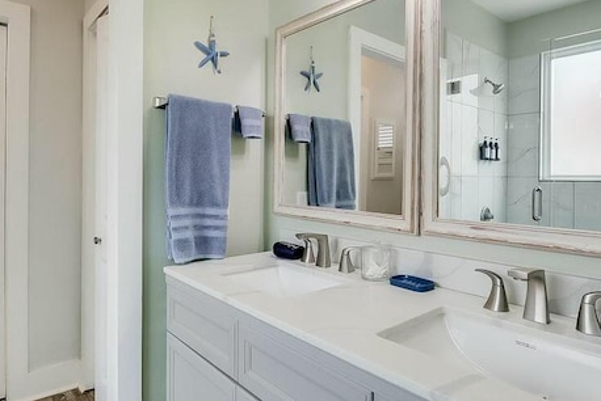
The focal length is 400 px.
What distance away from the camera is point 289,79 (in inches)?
70.3

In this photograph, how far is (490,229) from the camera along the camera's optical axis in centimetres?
109

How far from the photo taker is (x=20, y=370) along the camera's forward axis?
217 cm

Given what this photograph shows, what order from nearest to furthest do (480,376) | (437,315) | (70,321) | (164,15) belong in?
(480,376)
(437,315)
(164,15)
(70,321)

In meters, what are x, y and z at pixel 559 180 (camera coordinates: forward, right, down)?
(0.99, 0.67, -0.05)

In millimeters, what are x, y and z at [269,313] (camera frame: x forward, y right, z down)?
(1003, -76, 283)

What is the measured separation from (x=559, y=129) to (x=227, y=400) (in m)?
1.19

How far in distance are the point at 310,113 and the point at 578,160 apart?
3.32 ft

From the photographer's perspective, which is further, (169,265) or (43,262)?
(43,262)

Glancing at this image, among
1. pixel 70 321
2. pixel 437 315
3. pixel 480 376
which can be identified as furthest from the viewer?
pixel 70 321

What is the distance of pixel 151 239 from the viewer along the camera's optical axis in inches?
62.9

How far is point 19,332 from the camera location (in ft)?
7.07

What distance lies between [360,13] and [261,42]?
591 millimetres

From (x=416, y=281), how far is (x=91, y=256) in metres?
1.80

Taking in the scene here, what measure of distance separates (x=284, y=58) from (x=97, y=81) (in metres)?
1.01

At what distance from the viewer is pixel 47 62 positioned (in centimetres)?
217

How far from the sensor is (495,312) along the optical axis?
99 cm

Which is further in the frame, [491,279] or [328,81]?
[328,81]

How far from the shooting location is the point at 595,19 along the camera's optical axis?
3.03ft

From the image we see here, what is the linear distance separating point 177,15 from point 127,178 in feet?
2.31

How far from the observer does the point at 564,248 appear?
3.12ft

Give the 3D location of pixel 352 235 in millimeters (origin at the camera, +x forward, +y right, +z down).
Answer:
(1515, 201, 132)
